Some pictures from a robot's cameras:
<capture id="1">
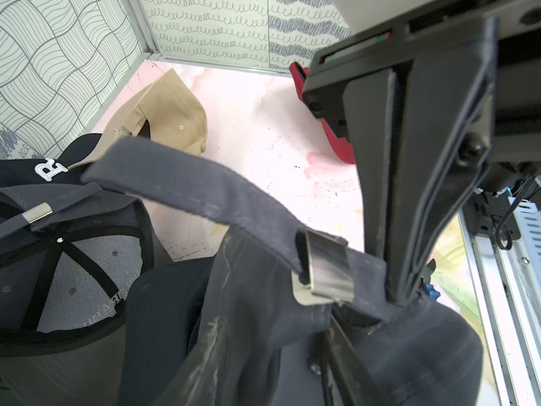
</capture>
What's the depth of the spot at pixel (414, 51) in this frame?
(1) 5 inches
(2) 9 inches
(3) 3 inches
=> (3) 3 inches
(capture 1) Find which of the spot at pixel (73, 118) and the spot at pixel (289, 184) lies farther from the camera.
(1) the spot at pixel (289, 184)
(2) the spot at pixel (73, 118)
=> (2) the spot at pixel (73, 118)
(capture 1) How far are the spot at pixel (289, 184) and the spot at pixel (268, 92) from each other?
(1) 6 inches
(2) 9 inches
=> (2) 9 inches
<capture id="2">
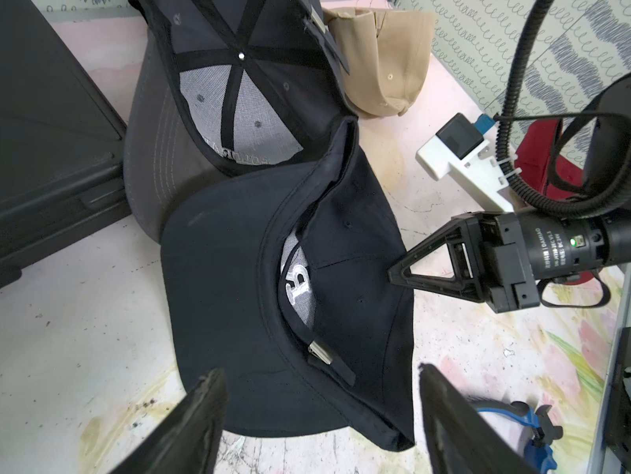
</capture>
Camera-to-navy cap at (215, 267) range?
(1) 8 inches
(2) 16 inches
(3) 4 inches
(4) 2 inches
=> (1) 8 inches
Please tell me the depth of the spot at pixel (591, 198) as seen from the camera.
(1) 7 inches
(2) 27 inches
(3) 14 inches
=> (1) 7 inches
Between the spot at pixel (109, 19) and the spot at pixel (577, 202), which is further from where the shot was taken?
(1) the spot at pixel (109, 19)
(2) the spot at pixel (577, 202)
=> (1) the spot at pixel (109, 19)
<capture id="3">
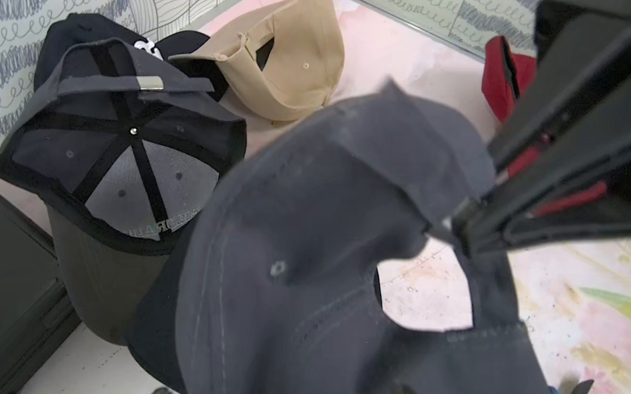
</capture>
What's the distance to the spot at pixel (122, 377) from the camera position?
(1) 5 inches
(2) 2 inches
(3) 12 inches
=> (3) 12 inches
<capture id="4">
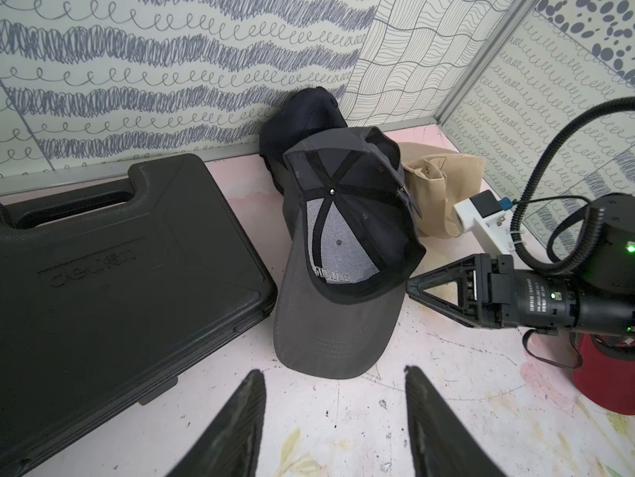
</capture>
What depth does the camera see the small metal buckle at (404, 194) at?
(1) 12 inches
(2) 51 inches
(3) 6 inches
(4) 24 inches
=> (1) 12 inches
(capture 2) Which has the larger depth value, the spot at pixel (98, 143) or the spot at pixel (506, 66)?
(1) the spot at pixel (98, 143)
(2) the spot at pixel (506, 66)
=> (2) the spot at pixel (506, 66)
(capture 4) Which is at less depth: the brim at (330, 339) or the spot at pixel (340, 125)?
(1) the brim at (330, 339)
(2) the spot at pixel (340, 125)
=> (1) the brim at (330, 339)
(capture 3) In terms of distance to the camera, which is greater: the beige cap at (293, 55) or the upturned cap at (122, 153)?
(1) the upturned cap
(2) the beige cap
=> (2) the beige cap
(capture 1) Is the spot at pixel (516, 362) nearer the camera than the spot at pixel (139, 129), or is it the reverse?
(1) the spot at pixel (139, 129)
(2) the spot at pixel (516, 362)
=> (2) the spot at pixel (516, 362)
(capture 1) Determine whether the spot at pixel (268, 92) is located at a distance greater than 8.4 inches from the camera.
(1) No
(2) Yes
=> (2) Yes
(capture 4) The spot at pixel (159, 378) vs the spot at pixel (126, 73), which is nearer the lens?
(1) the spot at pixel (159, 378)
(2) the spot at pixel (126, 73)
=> (1) the spot at pixel (159, 378)
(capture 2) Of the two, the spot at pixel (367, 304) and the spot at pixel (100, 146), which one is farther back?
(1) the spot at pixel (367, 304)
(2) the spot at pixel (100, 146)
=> (1) the spot at pixel (367, 304)
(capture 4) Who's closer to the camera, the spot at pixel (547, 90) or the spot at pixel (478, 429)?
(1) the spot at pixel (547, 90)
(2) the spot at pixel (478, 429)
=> (2) the spot at pixel (478, 429)
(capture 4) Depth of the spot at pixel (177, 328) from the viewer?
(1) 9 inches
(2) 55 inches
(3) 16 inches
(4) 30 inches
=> (1) 9 inches
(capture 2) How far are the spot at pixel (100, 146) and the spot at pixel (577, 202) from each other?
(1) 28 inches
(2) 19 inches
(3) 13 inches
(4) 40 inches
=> (3) 13 inches
